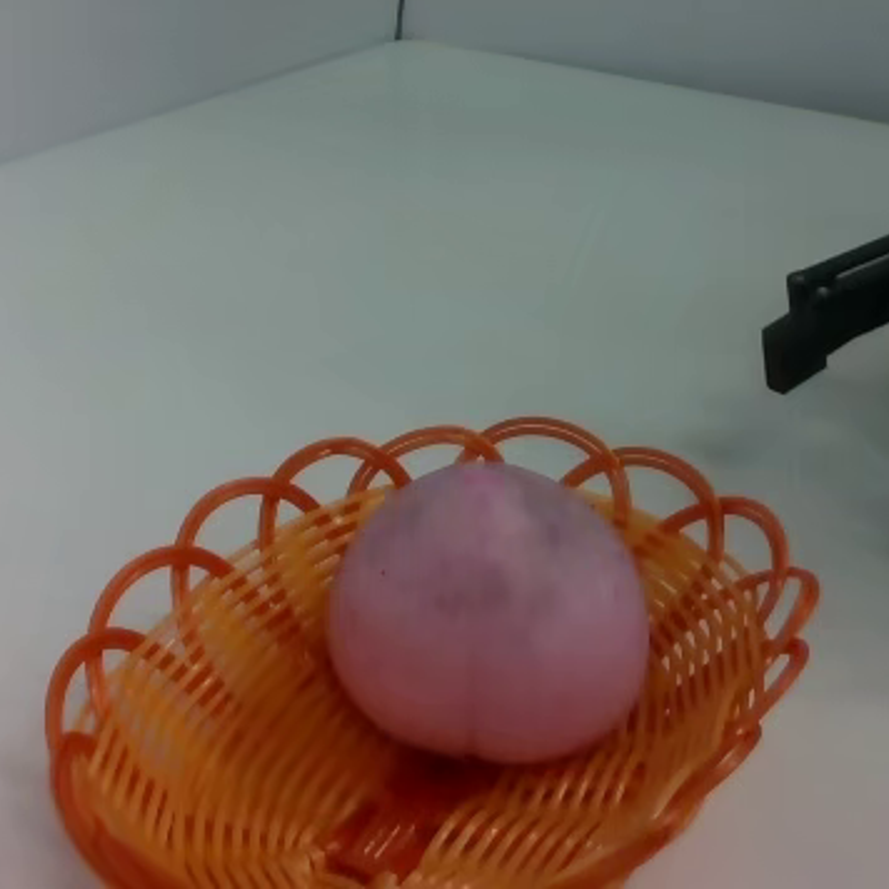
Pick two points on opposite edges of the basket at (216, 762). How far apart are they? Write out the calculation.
Real size ≈ 12.9 cm
Edges: (68, 653), (805, 653)
Size in the image = 805 − 68 = 737 px
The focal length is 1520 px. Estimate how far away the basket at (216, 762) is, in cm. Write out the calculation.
Distance = focal length × real size / size in the image = 1520 × 12.9 / 737 = 26.6 cm
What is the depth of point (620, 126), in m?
0.73
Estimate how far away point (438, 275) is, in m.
0.54
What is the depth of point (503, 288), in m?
0.53
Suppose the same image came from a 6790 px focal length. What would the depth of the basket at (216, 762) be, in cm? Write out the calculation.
Distance = focal length × real size / size in the image = 6790 × 12.9 / 737 = 118.8 cm
